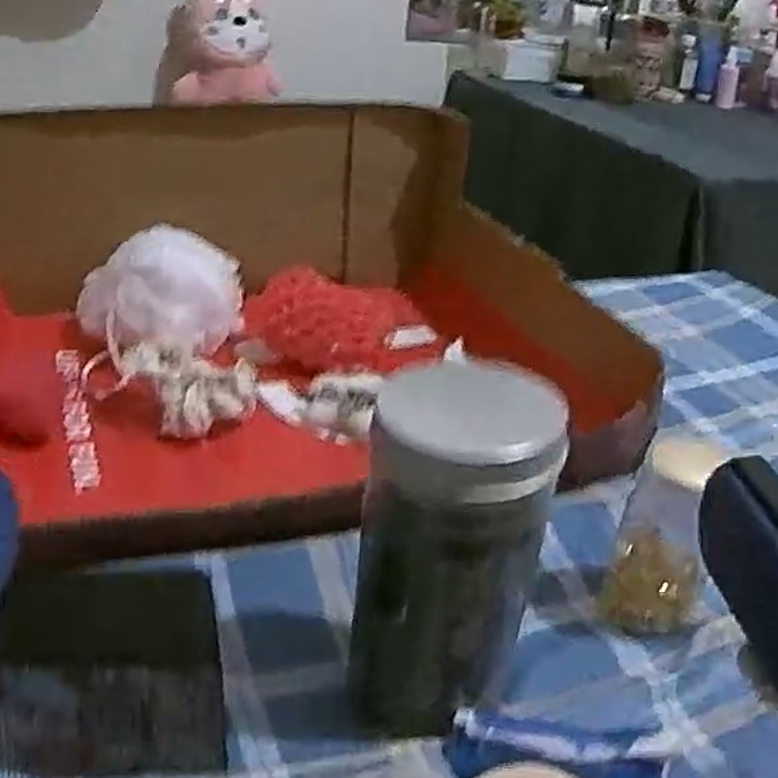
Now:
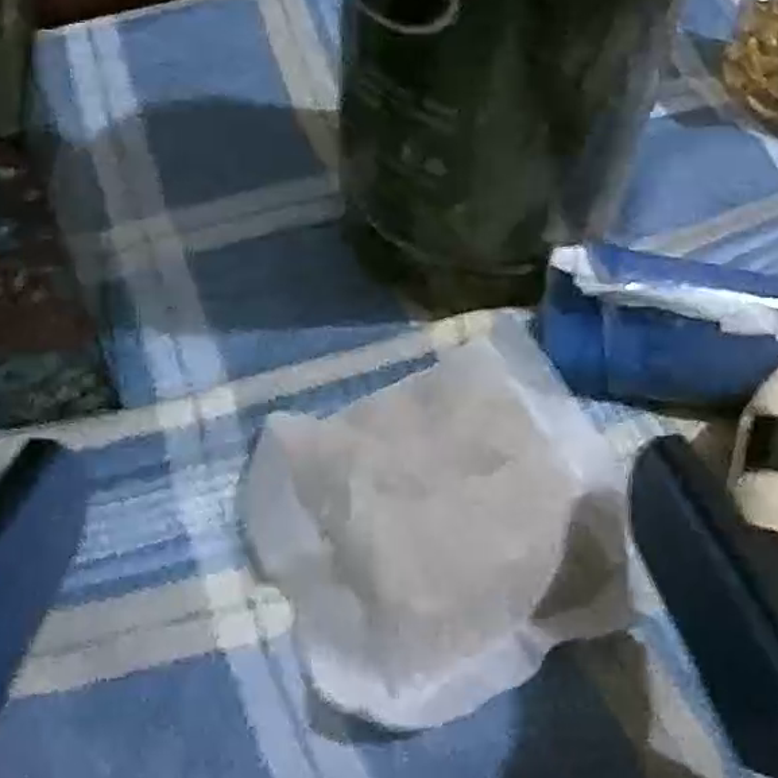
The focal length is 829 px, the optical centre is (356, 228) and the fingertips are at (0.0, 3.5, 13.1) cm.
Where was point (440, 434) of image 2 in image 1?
out of view
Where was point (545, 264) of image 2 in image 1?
[452, 718]
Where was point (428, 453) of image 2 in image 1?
out of view
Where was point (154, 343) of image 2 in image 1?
[244, 740]
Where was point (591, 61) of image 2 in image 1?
[470, 636]
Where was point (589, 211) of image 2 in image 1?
[481, 692]
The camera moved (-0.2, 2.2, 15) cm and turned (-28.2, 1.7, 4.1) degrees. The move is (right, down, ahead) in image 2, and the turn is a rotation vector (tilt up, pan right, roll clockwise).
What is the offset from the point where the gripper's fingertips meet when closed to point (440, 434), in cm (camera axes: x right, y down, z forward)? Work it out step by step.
In image 1: out of view, so can't triangulate
Depth by eye ≈ 12.7 cm
Right of the camera = (x - centre x) × depth / focal length = (440 - 356) × 12.7 / 829 = 1.3 cm
Down from the camera = (y - centre y) × depth / focal length = (434 - 228) × 12.7 / 829 = 3.2 cm
Offset = (right, down, depth) - fingertips = (1.3, 3.2, 12.7) - (0.0, 3.5, 13.1) = (1.3, -0.3, -0.4) cm
Between the fingers? yes
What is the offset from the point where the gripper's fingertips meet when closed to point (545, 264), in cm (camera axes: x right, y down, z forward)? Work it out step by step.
In image 1: (452, 718)
Lens distortion: too large to triangulate
Depth by eye ≈ 14.6 cm
Right of the camera = (x - centre x) × depth / focal length = (545 - 356) × 14.6 / 829 = 3.3 cm
Down from the camera = (y - centre y) × depth / focal length = (264 - 228) × 14.6 / 829 = 0.6 cm
Offset = (right, down, depth) - fingertips = (3.3, 0.6, 14.6) - (0.0, 3.5, 13.1) = (3.3, -2.9, 1.5) cm
Between the fingers? no
